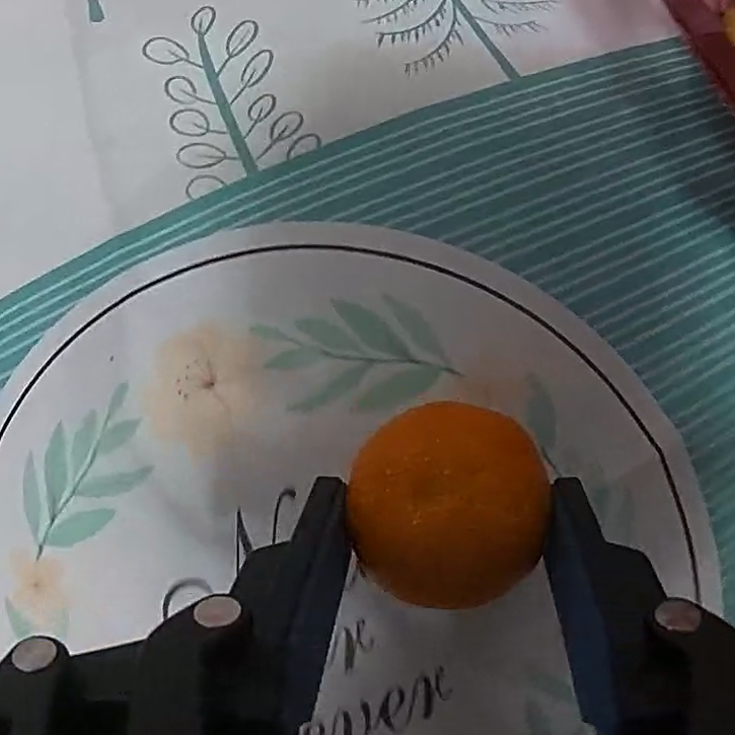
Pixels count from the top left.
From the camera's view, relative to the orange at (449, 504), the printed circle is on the left.
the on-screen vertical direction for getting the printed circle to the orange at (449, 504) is down
